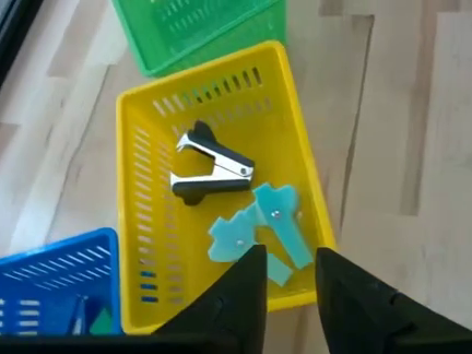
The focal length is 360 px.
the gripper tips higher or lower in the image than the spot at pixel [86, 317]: higher
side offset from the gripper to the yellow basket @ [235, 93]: left: 3 centimeters
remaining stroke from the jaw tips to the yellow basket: 15 centimeters
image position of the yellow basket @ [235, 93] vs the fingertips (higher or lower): higher
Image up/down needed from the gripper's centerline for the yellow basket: up
